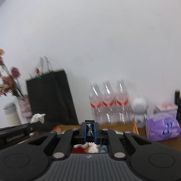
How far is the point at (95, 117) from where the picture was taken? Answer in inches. 20.2 inches
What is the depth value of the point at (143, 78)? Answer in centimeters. 44.8 centimeters
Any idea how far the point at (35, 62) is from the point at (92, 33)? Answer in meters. 0.418 meters
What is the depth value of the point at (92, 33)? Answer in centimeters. 47.4 centimeters
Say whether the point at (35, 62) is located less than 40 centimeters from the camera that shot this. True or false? false
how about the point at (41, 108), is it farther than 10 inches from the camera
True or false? true
